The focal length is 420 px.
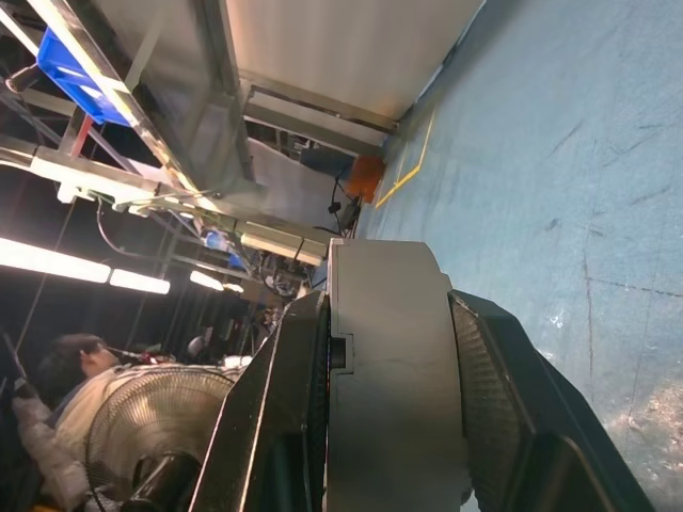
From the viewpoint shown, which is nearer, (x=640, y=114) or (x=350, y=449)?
(x=350, y=449)

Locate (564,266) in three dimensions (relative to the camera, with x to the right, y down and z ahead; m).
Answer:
(0.133, 0.004, 0.245)

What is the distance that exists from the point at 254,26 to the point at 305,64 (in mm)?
139

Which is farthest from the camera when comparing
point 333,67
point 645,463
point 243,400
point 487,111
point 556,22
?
point 333,67

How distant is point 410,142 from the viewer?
871 mm

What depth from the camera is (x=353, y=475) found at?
7.6 centimetres

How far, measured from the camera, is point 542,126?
12.74 inches

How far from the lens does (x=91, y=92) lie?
0.595 m

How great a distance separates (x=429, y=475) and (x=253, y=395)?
0.037m

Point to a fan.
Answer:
(149, 427)

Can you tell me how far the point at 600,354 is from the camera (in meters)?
0.197

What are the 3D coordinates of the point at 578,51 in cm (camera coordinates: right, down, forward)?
(17.7, -15.3, 30.5)

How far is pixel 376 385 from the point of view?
79mm

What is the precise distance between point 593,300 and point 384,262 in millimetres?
166

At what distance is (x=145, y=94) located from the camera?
24.36 inches

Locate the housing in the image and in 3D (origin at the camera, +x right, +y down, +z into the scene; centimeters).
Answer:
[391, 362], at (1.0, 2.0, 8.1)

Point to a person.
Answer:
(59, 372)

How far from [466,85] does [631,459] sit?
533mm

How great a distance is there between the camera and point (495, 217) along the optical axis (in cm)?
35.8

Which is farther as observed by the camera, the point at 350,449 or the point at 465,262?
the point at 465,262
